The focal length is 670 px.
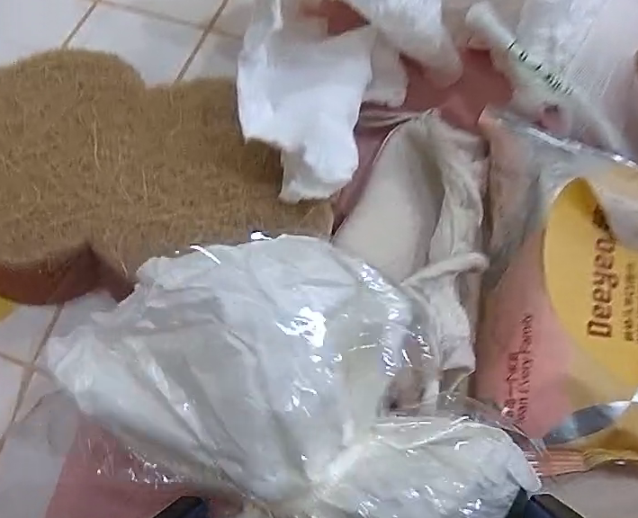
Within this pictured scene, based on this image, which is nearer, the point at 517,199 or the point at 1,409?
the point at 1,409

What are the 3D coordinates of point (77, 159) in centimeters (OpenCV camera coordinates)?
(-7.1, -3.1, 19.0)

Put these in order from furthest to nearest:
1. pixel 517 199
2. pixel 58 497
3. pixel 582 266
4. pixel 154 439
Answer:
pixel 517 199 → pixel 582 266 → pixel 58 497 → pixel 154 439

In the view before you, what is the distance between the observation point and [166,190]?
0.19 metres

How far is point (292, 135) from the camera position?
193 millimetres

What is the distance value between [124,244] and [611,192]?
14.8cm

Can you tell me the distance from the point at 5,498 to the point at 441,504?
12.6 cm

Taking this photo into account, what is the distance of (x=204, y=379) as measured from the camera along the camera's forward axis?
121mm

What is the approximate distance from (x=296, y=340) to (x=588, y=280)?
0.359ft

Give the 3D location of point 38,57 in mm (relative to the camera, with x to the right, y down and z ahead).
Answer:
(-93, -69, 203)

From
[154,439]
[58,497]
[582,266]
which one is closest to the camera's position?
[154,439]

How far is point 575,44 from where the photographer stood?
216mm

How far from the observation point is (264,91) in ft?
0.65

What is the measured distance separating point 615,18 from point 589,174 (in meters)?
0.08

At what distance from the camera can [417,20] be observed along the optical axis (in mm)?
201

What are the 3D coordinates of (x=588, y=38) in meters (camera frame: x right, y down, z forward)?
(0.094, -0.082, 0.220)

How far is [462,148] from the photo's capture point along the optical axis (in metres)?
0.24

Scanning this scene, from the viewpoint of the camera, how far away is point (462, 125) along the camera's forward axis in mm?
253

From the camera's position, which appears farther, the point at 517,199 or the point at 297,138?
the point at 517,199

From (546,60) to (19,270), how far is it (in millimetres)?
182

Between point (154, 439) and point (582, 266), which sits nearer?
point (154, 439)

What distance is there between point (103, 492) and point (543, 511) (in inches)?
4.81

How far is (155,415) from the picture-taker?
0.12 metres
